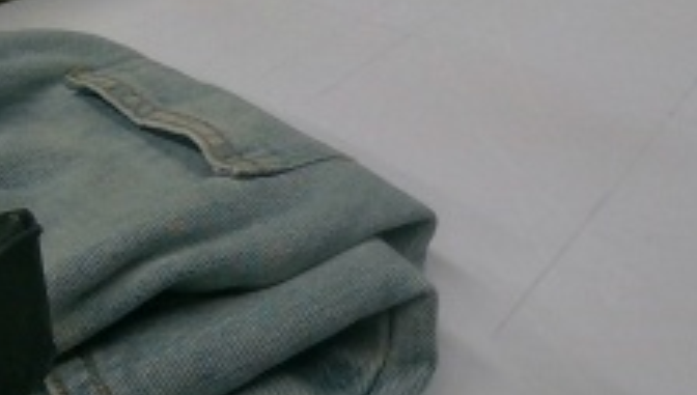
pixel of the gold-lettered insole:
No gold-lettered insole in this image
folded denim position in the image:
(x=178, y=225)
